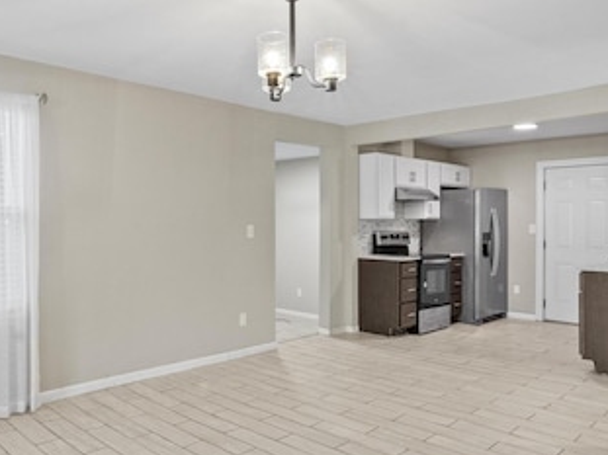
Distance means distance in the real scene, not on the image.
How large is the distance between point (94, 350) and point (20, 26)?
7.78 feet

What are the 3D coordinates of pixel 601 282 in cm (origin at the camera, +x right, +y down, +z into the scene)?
(246, 45, 502)

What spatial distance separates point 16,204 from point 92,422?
5.02 ft

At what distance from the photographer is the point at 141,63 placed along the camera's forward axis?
12.6 feet

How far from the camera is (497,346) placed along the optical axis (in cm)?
599

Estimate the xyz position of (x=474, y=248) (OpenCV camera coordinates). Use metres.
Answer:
(2.06, 0.26, 7.20)

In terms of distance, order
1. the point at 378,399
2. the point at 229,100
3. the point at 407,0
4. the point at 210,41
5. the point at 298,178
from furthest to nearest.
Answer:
1. the point at 298,178
2. the point at 229,100
3. the point at 378,399
4. the point at 210,41
5. the point at 407,0

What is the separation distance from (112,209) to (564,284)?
19.0 ft

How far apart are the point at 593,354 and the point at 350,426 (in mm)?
2613

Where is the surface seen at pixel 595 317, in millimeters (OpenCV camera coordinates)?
(2428, 755, 5054)

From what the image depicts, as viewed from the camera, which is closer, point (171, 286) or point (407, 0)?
point (407, 0)

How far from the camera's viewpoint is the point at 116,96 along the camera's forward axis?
13.8ft

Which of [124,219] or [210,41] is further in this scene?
[124,219]

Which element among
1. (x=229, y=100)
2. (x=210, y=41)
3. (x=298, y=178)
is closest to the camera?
(x=210, y=41)

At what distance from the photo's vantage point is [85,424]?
3.42m

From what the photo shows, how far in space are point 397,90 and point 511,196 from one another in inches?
143

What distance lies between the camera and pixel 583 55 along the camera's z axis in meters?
3.97

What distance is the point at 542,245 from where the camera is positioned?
24.7ft

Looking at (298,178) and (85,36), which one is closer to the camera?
(85,36)

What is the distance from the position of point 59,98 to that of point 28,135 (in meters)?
0.44

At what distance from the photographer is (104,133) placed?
412 centimetres

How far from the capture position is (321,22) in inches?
125

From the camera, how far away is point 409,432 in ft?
11.5
